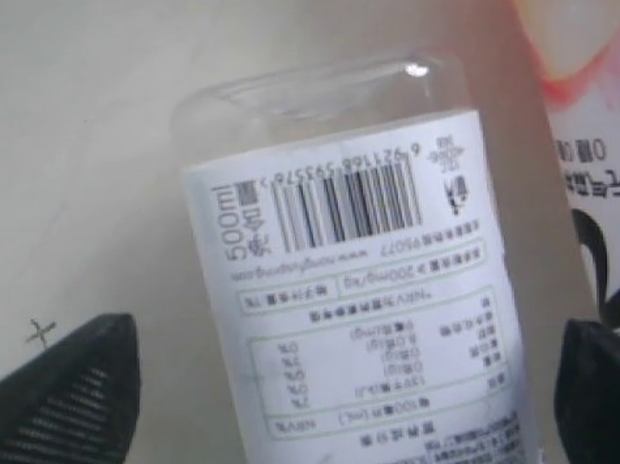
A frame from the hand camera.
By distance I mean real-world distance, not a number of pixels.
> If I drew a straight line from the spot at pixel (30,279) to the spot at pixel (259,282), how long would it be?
about 9.5 centimetres
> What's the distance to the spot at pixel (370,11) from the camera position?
about 16.7 centimetres
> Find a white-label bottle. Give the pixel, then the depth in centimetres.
(379,340), 11.7 centimetres
